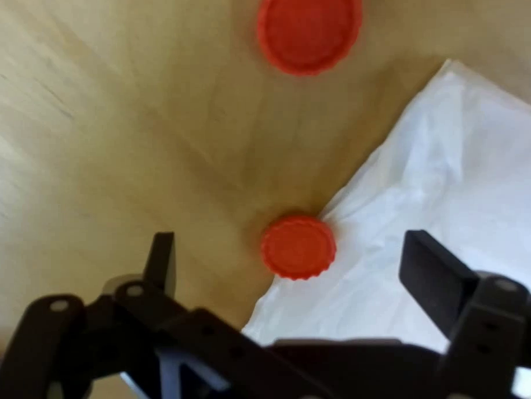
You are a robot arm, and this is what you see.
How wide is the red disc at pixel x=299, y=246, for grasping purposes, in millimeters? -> 33 millimeters
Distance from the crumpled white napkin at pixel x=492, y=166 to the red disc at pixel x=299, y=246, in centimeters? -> 8.3 centimeters
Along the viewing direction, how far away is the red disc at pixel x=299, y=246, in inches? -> 7.2 inches
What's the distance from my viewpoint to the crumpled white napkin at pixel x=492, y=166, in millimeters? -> 171 millimeters
